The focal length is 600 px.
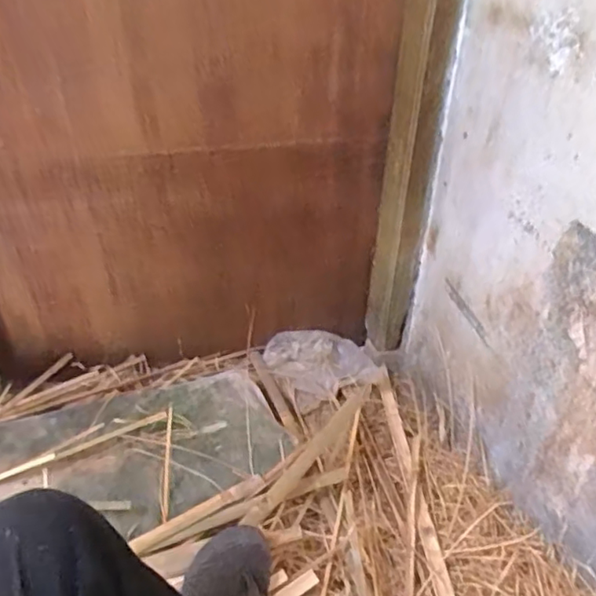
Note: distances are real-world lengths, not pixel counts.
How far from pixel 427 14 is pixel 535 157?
0.338 m

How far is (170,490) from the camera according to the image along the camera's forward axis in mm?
952

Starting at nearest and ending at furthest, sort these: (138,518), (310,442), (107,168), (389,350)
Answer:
(138,518) → (310,442) → (107,168) → (389,350)

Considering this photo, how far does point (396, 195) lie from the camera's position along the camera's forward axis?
126.6 centimetres

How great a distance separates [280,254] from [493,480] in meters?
0.737

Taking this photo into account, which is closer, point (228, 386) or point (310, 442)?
point (310, 442)

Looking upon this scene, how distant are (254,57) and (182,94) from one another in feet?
0.512

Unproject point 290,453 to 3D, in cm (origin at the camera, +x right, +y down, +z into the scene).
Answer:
(-1.3, 26.8, 101.5)

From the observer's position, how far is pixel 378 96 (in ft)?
4.021

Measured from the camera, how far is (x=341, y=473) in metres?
0.979

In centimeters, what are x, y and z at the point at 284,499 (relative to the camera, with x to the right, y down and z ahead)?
(-2.1, 32.6, 95.0)

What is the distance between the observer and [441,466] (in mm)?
1052

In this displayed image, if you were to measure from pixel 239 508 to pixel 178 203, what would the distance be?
628 millimetres

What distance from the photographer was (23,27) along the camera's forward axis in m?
1.135

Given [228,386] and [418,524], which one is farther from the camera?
[228,386]

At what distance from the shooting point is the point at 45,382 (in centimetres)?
122.4

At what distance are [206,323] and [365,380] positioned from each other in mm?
495

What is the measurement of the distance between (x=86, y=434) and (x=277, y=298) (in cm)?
67.7

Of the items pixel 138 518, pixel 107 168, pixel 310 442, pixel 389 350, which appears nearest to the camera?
pixel 138 518

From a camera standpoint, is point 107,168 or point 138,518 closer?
point 138,518

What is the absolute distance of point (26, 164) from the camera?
1.063 metres

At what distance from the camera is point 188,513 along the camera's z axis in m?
0.909

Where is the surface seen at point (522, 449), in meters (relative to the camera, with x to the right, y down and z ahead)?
(0.359, 0.242, 0.927)
